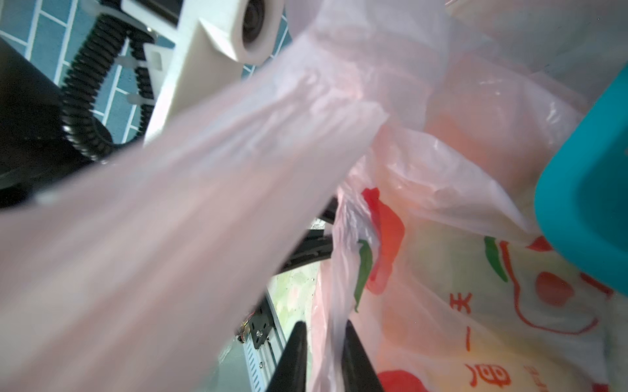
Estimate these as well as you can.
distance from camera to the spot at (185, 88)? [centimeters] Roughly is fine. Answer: about 9 centimeters
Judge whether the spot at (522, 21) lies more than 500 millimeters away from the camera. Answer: no
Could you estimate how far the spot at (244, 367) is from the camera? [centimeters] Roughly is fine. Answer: about 47 centimeters
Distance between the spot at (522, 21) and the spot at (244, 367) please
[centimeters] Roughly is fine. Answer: about 66 centimeters
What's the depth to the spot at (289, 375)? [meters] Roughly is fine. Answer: about 0.06 meters
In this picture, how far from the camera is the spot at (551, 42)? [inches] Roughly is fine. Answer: about 8 inches
